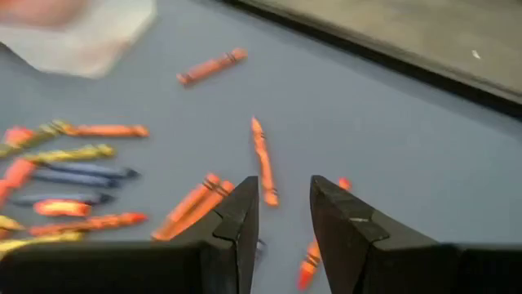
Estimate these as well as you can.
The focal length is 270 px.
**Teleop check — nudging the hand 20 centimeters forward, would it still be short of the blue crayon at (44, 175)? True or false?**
false

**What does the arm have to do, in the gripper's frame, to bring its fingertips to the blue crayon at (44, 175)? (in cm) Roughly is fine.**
left by 21 centimeters, down by 6 centimeters and forward by 12 centimeters

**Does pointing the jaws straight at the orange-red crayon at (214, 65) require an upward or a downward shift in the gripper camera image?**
up

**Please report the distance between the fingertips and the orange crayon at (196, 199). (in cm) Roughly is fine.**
13 centimeters

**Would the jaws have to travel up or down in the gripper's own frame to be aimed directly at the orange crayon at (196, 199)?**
down

